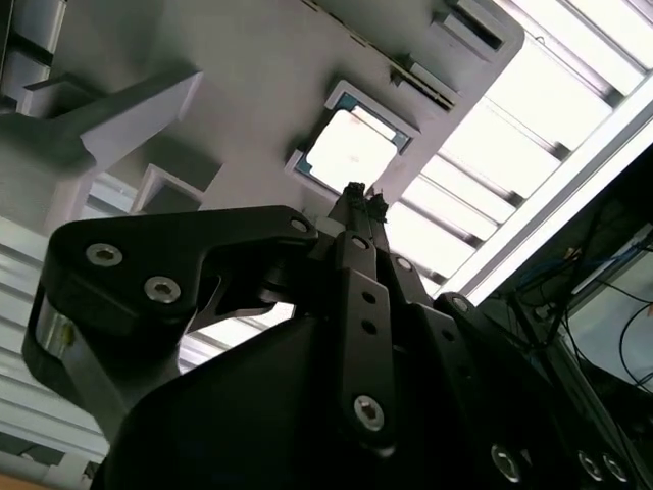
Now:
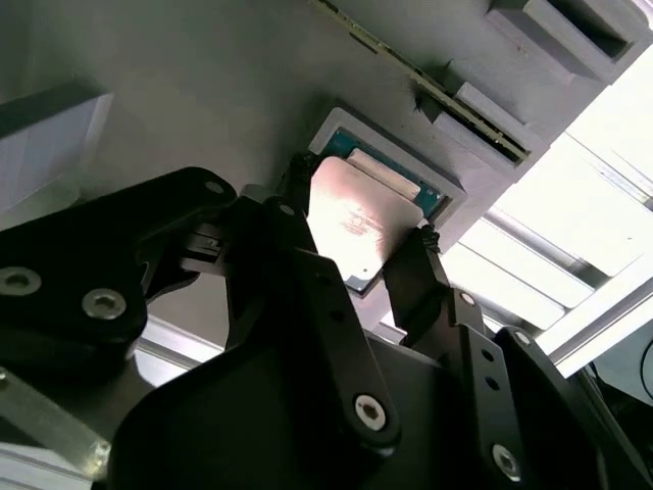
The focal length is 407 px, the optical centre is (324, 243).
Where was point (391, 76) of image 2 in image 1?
[375, 61]
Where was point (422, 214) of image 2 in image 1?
[396, 150]
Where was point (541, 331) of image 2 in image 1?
[483, 242]
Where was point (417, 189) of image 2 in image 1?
[393, 133]
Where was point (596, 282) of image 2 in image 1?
[517, 203]
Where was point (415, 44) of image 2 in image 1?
[389, 42]
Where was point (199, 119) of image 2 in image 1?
[256, 89]
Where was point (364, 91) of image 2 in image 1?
[359, 71]
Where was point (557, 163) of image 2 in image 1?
[482, 118]
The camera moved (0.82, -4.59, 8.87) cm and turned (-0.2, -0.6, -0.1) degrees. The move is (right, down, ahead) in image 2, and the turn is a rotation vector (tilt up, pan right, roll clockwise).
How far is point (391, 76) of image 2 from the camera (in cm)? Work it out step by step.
Match in image 1: (375, 61)
Lens distortion: small
Without the rotation = (375, 61) rotated by (0.2, 0.6, 0.1) degrees = (380, 59)
Shift in y = 59 - 76 = -17 px
Pixels from centre = 59 - 243 = -184 px
Depth = (focal length * move down - pixels from centre * move ahead) / shift = (407 * (-4.59) - (-184) * 8.87) / (-17) = (-1868.13 - (-1632.08)) / (-17) = -236.05 / (-17) = 13.9 cm
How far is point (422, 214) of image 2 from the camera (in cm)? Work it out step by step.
Match in image 1: (396, 150)
Lens distortion: small
Without the rotation = (396, 150) rotated by (0.2, 0.6, 0.1) degrees = (401, 148)
Shift in y = 148 - 214 = -66 px
Pixels from centre = 148 - 243 = -95 px
Depth = (focal length * move down - pixels from centre * move ahead) / shift = (407 * (-4.59) - (-95) * 8.87) / (-66) = (-1868.13 - (-842.65)) / (-66) = -1025.48 / (-66) = 15.5 cm
